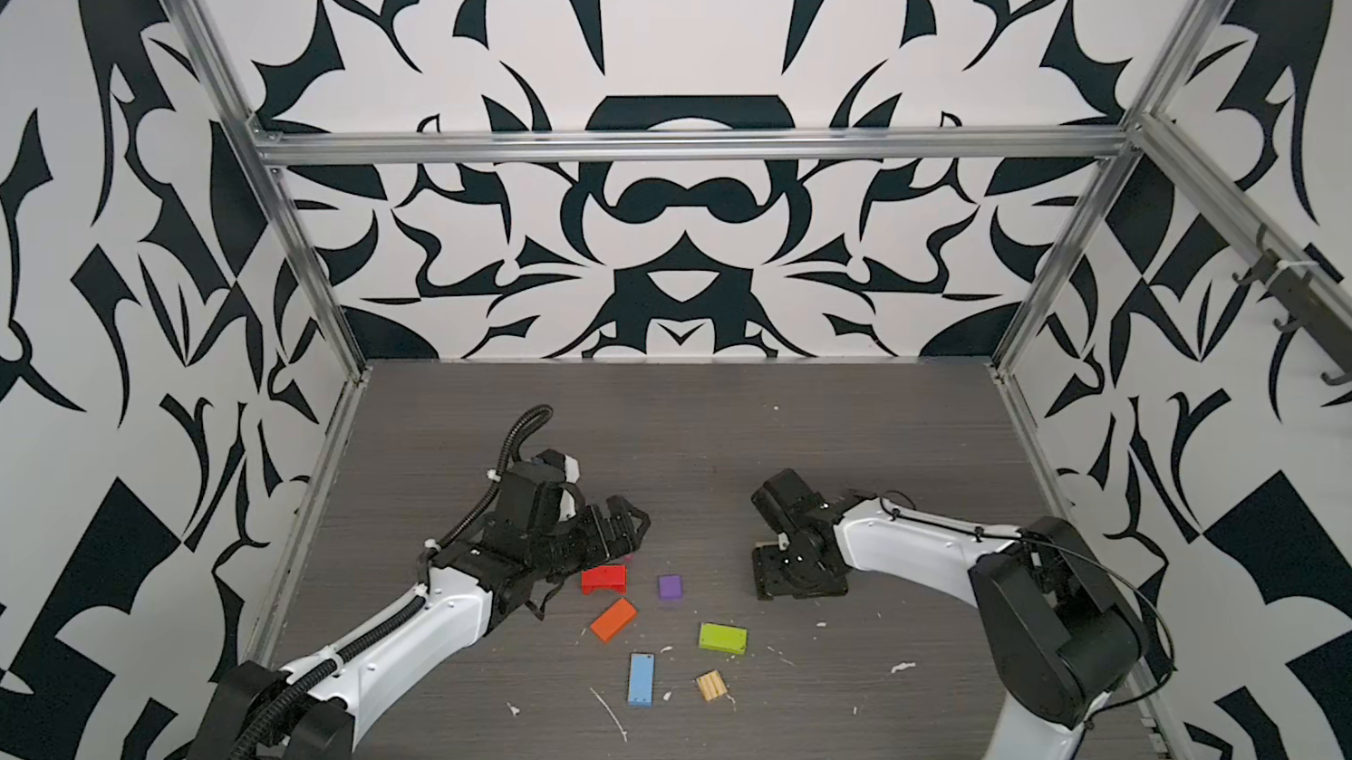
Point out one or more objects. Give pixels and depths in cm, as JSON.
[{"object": "red rectangular block", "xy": [612, 576], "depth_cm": 93.7}, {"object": "small natural wood block", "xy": [711, 684], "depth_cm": 86.0}, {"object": "lime green block", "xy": [714, 637], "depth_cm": 90.1}, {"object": "orange rectangular block", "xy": [620, 613], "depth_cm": 92.7}]
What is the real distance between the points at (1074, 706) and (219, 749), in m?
0.569
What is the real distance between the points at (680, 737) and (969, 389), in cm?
81.7
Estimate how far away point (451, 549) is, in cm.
63.6
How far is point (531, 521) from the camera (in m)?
0.679
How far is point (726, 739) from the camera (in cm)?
83.7
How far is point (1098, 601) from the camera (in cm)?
50.9
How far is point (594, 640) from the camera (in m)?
0.900
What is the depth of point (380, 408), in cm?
120.6
